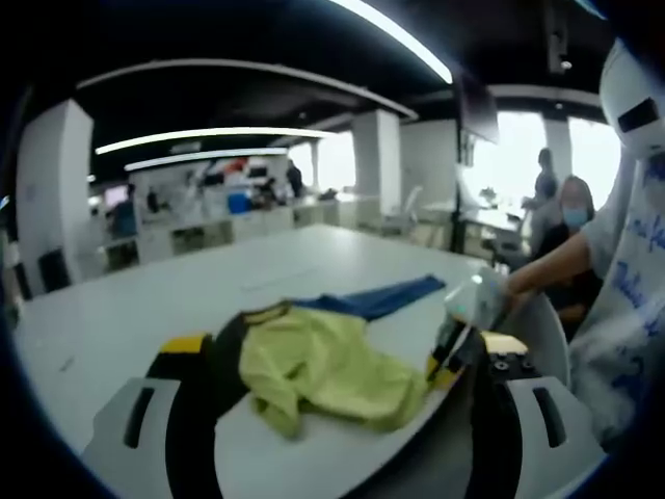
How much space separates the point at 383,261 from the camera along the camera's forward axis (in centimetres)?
82.5

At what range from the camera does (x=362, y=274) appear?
0.721 m

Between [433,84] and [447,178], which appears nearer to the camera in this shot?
[433,84]

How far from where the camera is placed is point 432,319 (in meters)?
0.456

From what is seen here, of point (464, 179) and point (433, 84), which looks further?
point (433, 84)

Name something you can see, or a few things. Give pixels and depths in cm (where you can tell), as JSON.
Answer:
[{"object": "garment", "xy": [327, 364], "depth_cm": 34.4}, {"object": "blue strip", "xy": [384, 298], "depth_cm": 55.3}, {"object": "white shirt", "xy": [623, 301]}]

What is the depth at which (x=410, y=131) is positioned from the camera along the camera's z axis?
4.996 meters

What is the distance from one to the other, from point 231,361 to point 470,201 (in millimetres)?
1267

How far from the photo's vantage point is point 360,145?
4705 mm

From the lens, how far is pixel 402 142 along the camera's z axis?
523.9 cm

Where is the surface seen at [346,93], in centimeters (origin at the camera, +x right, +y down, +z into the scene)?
(10.2, -281.6, 344.1)

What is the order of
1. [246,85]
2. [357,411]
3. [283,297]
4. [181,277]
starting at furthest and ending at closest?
1. [246,85]
2. [181,277]
3. [283,297]
4. [357,411]

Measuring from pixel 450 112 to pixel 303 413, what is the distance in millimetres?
5703

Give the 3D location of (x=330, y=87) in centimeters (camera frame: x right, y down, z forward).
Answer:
(-17.7, -273.5, 318.0)

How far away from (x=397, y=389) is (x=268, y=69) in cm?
333.0

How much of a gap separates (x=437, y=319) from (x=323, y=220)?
10.326 feet

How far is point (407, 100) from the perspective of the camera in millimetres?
3873

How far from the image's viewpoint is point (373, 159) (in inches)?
178.71
